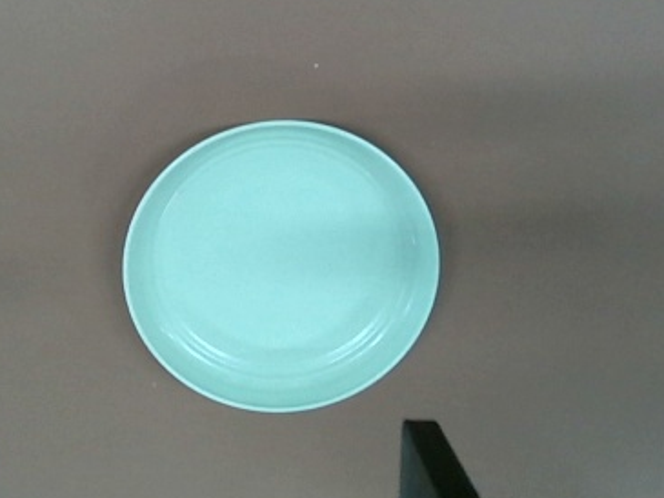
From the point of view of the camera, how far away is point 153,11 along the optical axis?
399 millimetres

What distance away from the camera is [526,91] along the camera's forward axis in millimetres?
445

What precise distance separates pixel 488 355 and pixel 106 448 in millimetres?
279

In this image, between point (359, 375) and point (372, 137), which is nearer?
point (372, 137)

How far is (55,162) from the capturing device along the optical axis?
0.43 m

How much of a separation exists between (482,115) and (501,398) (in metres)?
0.21

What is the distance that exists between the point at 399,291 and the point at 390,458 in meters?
0.14

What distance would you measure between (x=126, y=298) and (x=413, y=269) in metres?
0.18

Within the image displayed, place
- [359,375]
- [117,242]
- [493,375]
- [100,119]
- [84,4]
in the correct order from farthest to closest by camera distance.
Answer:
1. [493,375]
2. [359,375]
3. [117,242]
4. [100,119]
5. [84,4]

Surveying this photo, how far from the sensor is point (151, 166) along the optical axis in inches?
17.10

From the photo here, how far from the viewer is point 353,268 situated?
1.548 feet

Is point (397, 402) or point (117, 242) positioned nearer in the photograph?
point (117, 242)

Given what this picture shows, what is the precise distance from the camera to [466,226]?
474 millimetres

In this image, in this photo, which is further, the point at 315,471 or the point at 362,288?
the point at 315,471

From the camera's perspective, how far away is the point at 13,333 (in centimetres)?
46.7

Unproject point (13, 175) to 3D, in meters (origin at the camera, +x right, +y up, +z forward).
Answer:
(-0.202, 0.046, 0.426)

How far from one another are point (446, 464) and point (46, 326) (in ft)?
1.30

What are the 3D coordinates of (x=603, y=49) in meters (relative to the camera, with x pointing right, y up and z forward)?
(0.165, 0.123, 0.440)

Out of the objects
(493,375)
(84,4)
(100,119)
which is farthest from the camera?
(493,375)

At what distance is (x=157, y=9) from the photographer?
399mm

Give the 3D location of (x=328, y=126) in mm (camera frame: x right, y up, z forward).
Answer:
(-3, 73, 414)

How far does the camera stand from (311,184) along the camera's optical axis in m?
0.45

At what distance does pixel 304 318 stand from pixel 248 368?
0.169 ft
